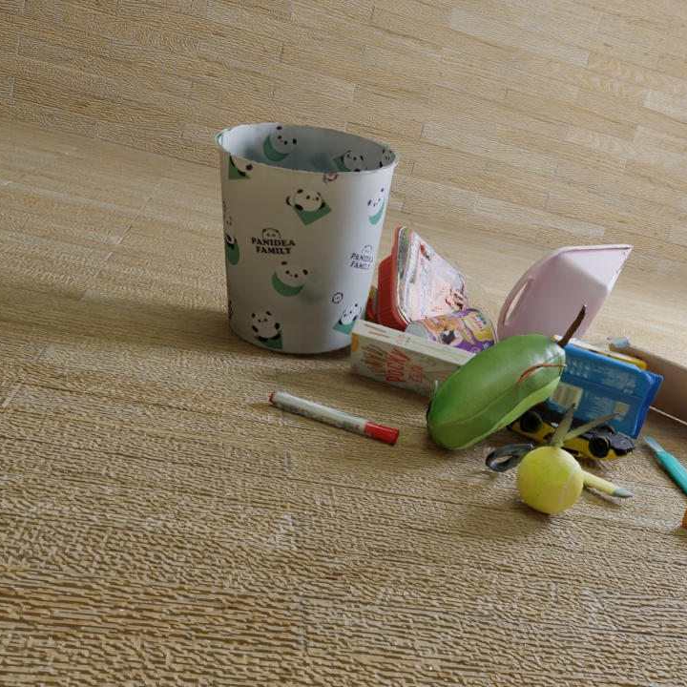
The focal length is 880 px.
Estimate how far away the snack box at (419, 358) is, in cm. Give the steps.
Edge pixels: (353, 329), (465, 362)
Physical size parallel to the image plane ≈ 14.8 cm
Apparent size = √((465 − 353)² + (362 − 329)²) = 117 px
Distance from the camera = focal length × physical size ÷ apparent size = 880 × 14.8 ÷ 117 = 111.3 cm
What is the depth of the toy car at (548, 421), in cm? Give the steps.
Edge pixels: (520, 416), (630, 454)
Physical size parallel to the image plane ≈ 14.1 cm
Apparent size = √((630 − 520)² + (454 − 416)²) = 116 px
Distance from the camera = focal length × physical size ÷ apparent size = 880 × 14.1 ÷ 116 = 107.0 cm
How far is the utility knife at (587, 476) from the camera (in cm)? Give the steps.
Edge pixels: (520, 462), (631, 492)
Physical size parallel to the image plane ≈ 12.9 cm
Apparent size = √((631 − 520)² + (492 − 462)²) = 115 px
Distance from the camera = focal length × physical size ÷ apparent size = 880 × 12.9 ÷ 115 = 98.7 cm
